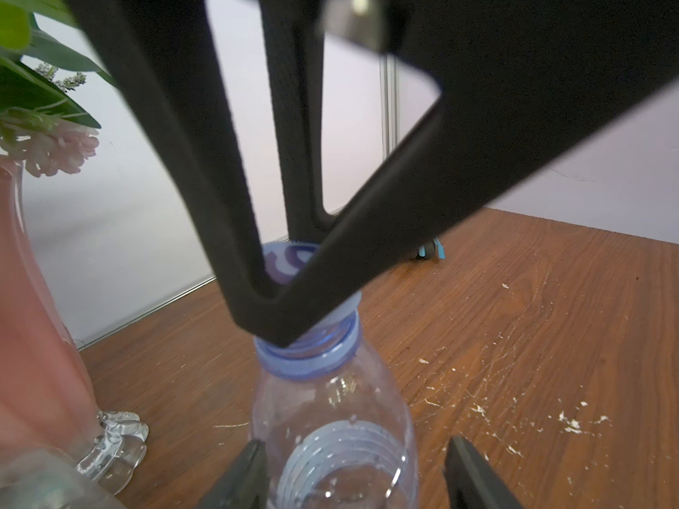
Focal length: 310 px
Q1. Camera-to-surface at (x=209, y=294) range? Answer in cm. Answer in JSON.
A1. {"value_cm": 45.8}

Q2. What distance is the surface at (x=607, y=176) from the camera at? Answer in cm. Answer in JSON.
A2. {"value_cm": 46.5}

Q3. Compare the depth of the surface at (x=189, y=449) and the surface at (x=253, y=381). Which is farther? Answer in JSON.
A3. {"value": "surface at (x=253, y=381)"}

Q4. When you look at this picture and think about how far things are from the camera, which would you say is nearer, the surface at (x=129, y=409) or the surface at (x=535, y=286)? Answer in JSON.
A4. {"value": "surface at (x=129, y=409)"}

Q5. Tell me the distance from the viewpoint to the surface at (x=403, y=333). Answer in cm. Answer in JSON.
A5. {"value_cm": 34.4}

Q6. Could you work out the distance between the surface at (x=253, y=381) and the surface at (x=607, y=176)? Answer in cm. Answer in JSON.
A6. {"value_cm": 57.6}

